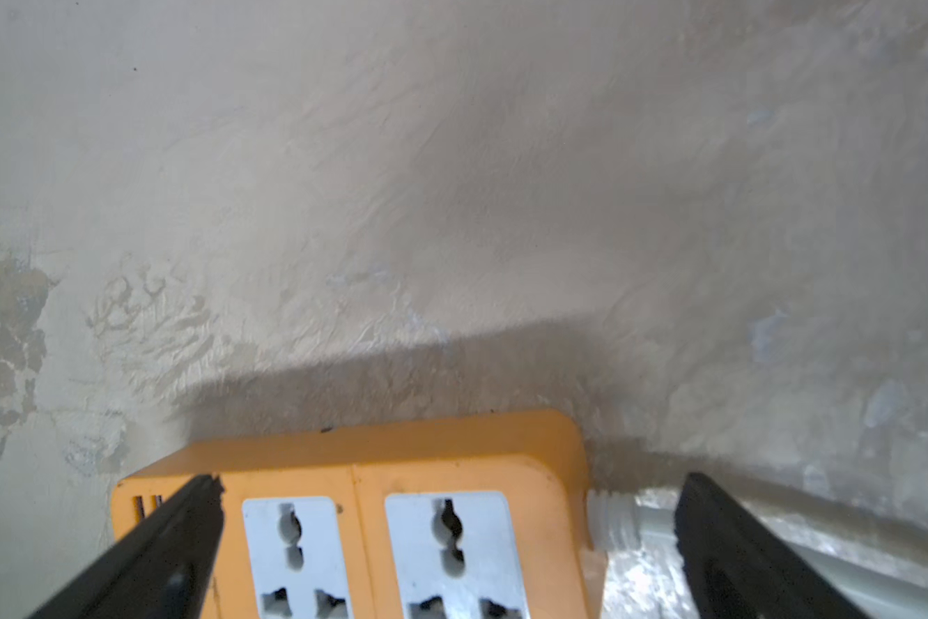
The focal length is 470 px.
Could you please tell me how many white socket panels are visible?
Two

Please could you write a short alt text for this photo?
An orange power strip with white sockets sits against a rough grey surface, with dark gripper fingers in the foreground.

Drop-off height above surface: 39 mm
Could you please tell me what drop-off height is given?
39 mm

lateral delta fingertips to the orange power strip at pixel (403, 456)
Measure in mm.
With respect to the gripper tips, the lateral displacement of the orange power strip at pixel (403, 456) is 13 mm to the left.

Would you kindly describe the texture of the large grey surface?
Rough, uneven and patchy

